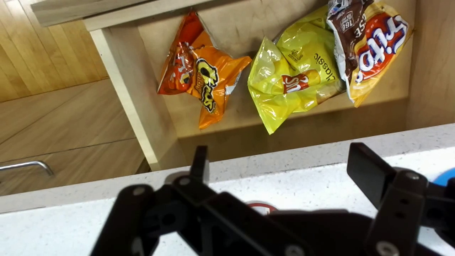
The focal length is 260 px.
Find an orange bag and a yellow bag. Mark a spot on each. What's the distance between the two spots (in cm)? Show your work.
Orange bag: pixel (201, 70), depth ≈ 30.4 cm
Yellow bag: pixel (293, 86), depth ≈ 30.5 cm
Difference in the image plane ≈ 10.9 cm
Depth difference = 30.5 − 30.4 = 0.1 cm
Distance = √(difference in the image plane² + depth difference²) = √(10.9² + 0.1²) = 10.9 cm
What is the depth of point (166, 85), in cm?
33.2
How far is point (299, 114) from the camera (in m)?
0.384
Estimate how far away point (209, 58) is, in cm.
30.1
